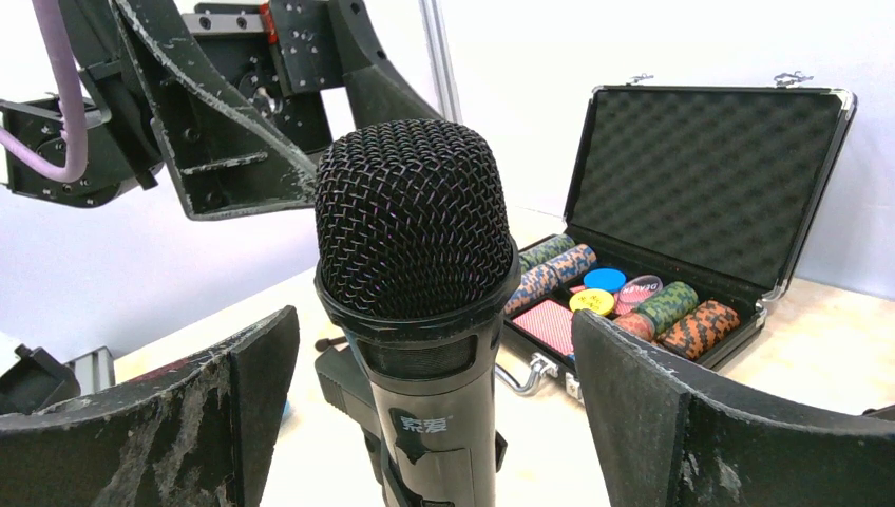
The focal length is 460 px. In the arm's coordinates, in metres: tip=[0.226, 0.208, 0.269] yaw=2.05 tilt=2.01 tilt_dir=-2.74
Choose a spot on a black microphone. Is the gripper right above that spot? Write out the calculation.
Black microphone: pixel (412, 243)
Going straight down, the gripper lands: below the image
Error right in the image ~ 0.005 m
Error up in the image ~ -0.045 m, after correcting for the viewing angle (in raw pixels, the point is above the landing spot)
Image right, in the arm's axes = (cos(yaw), sin(yaw)) = (cos(2.05), sin(2.05)) = (-0.461, 0.887)
Image up, in the arm's axes = (-sin(yaw), cos(yaw)) = (-0.887, -0.461)
Move = error right * image right + error up * image up = 0.005 * (-0.461, 0.887) + (-0.045) * (-0.887, -0.461) = (0.038, 0.025) m
New position = tip + move = (0.226, 0.208) + (0.038, 0.025) = (0.264, 0.233) m
Distance to move = sqrt(0.038**2 + 0.025**2) = 0.045 m
Lined up (within 0.02 m)? 0.045 >= 0.02, so no
